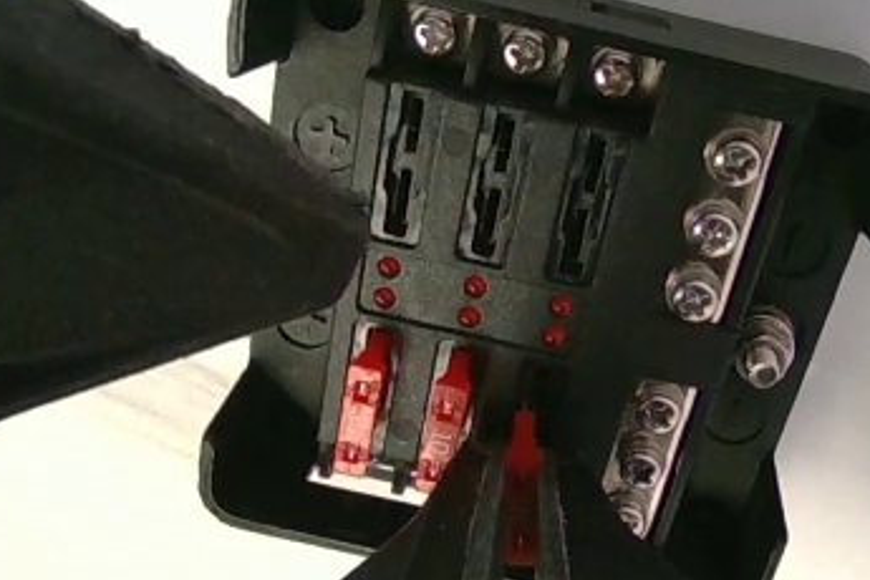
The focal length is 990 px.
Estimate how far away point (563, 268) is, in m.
0.14
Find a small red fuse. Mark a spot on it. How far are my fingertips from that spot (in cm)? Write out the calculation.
Where the fingertips would meet: pixel (501, 467), depth ≈ 14.9 cm
Small red fuse: pixel (371, 366), depth ≈ 14.6 cm
Forward = object depth - fingertip depth = 14.6 - 14.9 = -0.3 cm
Right of the fingertips ≈ -1.9 cm
Down from the fingertips ≈ -1.5 cm
Distance = √(forward² + right² + down²) = √((-0.3)² + (-1.9)² + (-1.5)²) = 2.4 cm
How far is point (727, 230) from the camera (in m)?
0.14
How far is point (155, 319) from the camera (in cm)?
7.1
